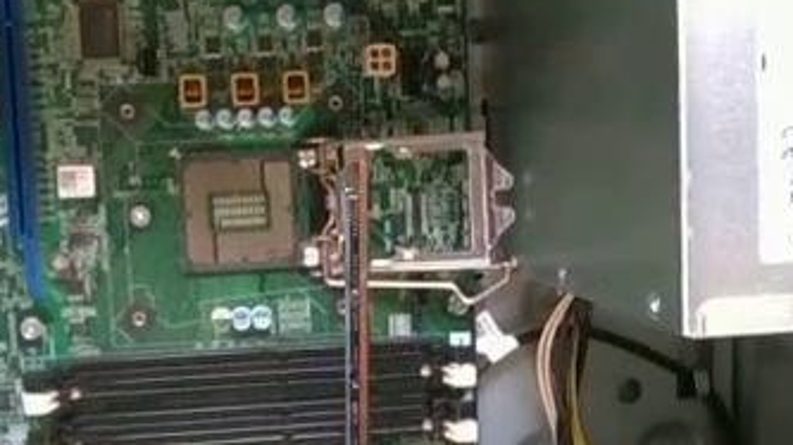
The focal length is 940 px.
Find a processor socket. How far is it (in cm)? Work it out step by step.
Location: (241, 205)
Opposite edges: (240, 155), (240, 270)
Size in pixels = 270 − 155 = 115 px
Actual size ≈ 4.1 cm
Distance = focal length × actual size ÷ size in pixels = 940 × 4.1 ÷ 115 = 33.5 cm
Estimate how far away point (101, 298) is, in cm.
34.3
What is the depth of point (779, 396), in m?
0.342
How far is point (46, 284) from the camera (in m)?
0.340
